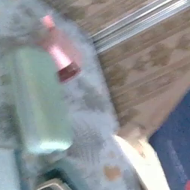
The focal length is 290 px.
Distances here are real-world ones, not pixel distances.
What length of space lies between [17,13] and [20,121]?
239mm

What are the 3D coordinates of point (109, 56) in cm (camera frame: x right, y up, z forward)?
(4.5, 11.3, 88.4)

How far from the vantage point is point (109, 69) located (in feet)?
2.877

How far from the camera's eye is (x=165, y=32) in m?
0.807

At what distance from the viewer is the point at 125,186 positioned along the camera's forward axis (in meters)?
0.648

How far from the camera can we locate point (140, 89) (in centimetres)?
81.6

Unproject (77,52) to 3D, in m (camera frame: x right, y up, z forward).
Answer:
(-0.033, 0.081, 0.586)

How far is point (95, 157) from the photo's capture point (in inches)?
23.23

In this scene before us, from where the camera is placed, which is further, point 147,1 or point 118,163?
point 147,1

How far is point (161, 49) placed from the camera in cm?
80.5

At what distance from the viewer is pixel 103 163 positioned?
607 millimetres

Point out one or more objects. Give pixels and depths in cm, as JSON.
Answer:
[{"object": "case", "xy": [39, 106], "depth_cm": 42.8}]

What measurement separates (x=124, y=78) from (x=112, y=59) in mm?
72

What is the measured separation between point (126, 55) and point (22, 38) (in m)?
0.380

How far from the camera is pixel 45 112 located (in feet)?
1.407

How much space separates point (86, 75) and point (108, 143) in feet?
0.565

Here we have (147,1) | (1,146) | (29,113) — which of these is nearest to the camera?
(1,146)

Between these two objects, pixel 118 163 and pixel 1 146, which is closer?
pixel 1 146
